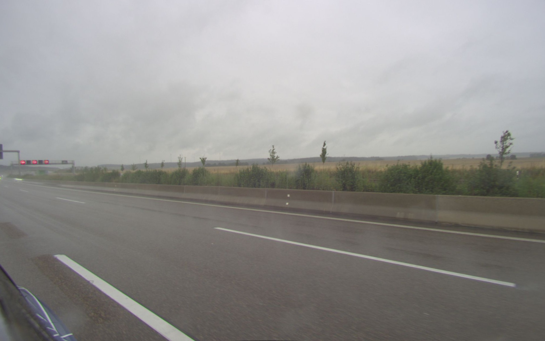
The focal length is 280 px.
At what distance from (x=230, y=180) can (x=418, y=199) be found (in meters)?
9.69

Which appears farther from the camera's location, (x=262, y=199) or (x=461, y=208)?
(x=262, y=199)

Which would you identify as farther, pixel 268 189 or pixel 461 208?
pixel 268 189

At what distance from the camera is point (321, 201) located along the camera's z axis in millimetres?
11181

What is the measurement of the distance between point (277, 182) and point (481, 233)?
833 centimetres

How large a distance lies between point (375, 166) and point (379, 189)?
23.4 metres

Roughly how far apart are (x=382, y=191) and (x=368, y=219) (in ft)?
4.39

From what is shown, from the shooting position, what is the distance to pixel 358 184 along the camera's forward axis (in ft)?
35.5

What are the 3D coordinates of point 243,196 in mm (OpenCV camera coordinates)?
(-1256, 1309, 14260)

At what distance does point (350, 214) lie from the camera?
10.2 metres

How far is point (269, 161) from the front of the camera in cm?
4586

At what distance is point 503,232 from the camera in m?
7.38

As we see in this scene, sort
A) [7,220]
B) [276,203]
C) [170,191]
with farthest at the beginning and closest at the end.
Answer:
[170,191] → [276,203] → [7,220]

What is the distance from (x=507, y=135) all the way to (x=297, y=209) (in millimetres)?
26855

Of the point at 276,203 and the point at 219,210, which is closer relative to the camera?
the point at 219,210

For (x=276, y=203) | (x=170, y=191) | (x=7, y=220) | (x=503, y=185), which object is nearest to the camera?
(x=503, y=185)

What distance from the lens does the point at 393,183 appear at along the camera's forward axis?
9.94 m

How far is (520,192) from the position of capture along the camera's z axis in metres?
7.73

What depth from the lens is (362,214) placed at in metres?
9.88

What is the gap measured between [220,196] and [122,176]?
53.6 ft

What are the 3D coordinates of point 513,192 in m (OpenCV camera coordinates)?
(6.60, 0.61, 7.62)

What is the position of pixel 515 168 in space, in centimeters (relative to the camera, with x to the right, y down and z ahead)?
(691, -3, 792)

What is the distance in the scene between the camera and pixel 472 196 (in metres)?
8.02
